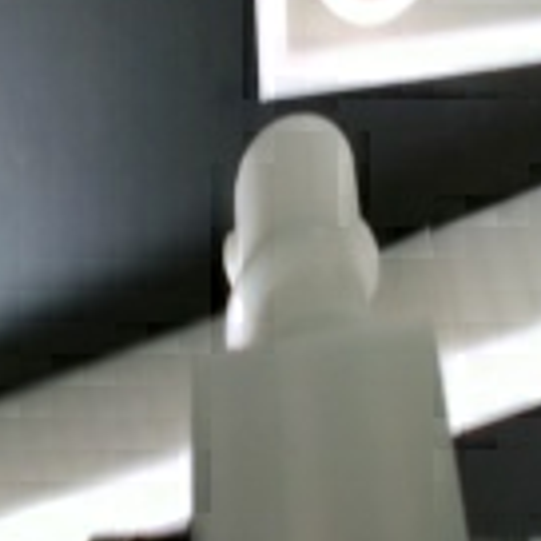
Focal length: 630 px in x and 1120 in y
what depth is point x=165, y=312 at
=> about 21.0 cm
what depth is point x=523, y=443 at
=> about 24.5 cm
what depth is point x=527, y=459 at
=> about 24.8 cm
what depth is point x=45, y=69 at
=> about 17.4 cm
